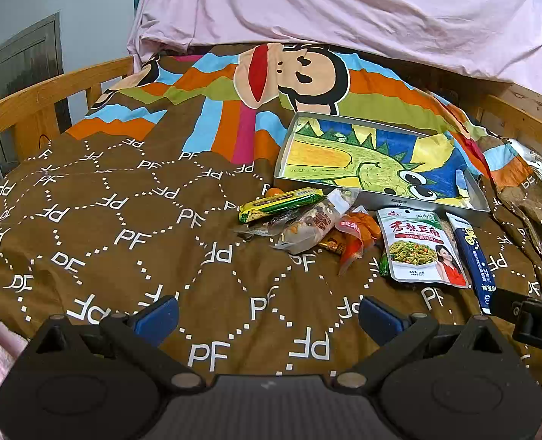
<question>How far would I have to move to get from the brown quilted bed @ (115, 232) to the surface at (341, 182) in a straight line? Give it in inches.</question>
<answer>~13.5 inches</answer>
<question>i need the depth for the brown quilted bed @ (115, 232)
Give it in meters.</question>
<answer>About 0.257 meters from the camera.</answer>
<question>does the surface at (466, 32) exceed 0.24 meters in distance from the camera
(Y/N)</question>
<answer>Y.</answer>
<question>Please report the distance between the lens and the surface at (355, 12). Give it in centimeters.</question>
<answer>I'd say 62.7 centimeters.</answer>
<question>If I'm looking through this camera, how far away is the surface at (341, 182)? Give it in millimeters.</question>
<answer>Somewhere near 450 millimeters.</answer>
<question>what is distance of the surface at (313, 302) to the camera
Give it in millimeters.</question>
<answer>It's roughly 246 millimeters from the lens.</answer>
